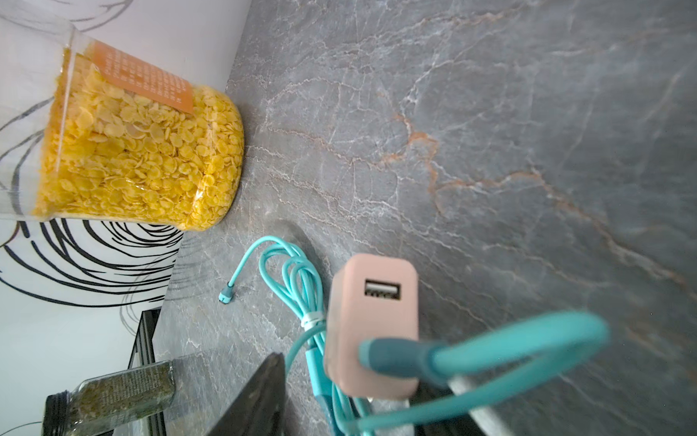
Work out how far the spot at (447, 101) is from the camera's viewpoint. 0.116 metres
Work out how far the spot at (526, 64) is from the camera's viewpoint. 0.098 metres
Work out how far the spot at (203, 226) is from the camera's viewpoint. 0.251 metres
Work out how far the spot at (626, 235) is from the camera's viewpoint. 0.076 metres
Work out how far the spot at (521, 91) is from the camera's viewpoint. 0.098 metres
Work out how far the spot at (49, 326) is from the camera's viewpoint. 0.372 metres
